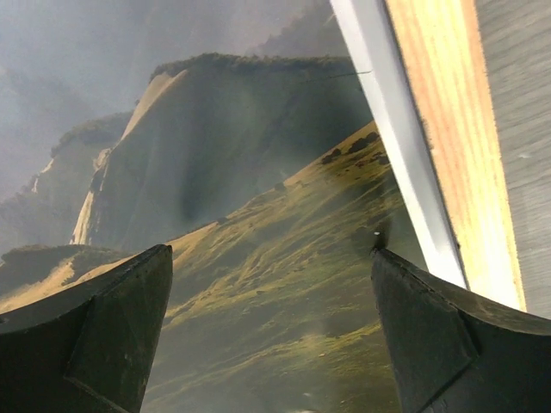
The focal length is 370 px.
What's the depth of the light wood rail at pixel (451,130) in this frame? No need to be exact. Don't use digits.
ten centimetres

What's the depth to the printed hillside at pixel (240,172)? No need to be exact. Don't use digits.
fourteen centimetres

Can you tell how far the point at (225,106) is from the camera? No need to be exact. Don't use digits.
twelve centimetres

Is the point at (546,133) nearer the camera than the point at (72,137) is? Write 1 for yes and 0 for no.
1

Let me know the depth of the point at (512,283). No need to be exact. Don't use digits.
fourteen centimetres

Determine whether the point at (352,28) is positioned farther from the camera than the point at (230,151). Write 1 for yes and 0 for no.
0

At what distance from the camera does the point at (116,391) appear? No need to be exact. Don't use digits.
ten centimetres

